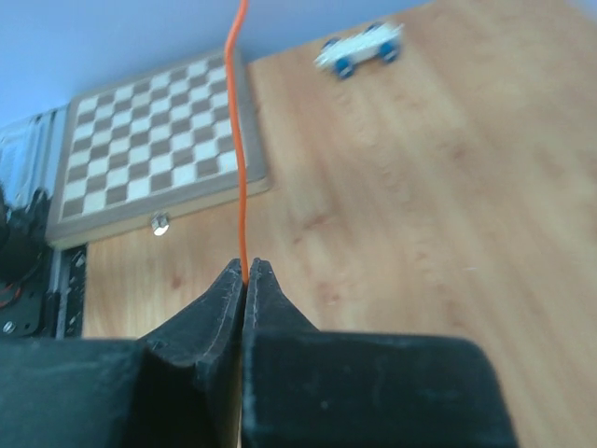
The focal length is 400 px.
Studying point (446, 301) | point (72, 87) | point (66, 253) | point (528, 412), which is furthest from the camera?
point (72, 87)

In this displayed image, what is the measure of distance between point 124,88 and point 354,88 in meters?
0.36

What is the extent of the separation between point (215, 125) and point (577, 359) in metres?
0.45

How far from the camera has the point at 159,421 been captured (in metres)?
0.05

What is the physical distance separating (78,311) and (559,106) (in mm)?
600

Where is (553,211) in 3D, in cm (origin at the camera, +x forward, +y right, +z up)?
(41.5, 24.9, 1.2)

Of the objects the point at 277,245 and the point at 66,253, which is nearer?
the point at 277,245

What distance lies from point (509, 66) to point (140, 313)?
1.770 feet

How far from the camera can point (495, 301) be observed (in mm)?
378

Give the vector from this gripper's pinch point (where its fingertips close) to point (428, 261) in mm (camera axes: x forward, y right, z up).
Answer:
(260, 147, -20)

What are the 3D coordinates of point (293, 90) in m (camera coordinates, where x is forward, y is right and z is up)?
(0.575, -0.009, 0.192)

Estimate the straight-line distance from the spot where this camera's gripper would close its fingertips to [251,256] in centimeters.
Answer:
29.7

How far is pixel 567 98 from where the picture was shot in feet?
1.59

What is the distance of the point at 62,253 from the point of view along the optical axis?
49.0 cm

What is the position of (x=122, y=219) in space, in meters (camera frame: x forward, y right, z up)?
(0.471, -0.215, 0.005)

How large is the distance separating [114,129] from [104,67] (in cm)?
13.2

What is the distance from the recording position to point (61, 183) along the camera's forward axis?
0.52 metres

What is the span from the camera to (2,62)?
56.0 cm

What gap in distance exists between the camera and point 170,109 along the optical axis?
1.839 feet

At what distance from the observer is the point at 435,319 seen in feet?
1.24

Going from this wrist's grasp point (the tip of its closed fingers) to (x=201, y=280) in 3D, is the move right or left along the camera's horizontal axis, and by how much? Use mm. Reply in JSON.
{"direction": "left", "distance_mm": 88}

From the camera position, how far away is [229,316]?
0.301 ft

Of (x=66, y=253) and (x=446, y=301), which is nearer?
(x=446, y=301)

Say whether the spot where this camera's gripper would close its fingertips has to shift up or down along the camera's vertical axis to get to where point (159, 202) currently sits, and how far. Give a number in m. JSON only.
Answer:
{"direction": "up", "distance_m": 0.044}

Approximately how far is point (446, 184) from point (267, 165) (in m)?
0.21

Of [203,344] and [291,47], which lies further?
[291,47]

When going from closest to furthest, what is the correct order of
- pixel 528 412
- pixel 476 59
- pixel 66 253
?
pixel 528 412 → pixel 66 253 → pixel 476 59
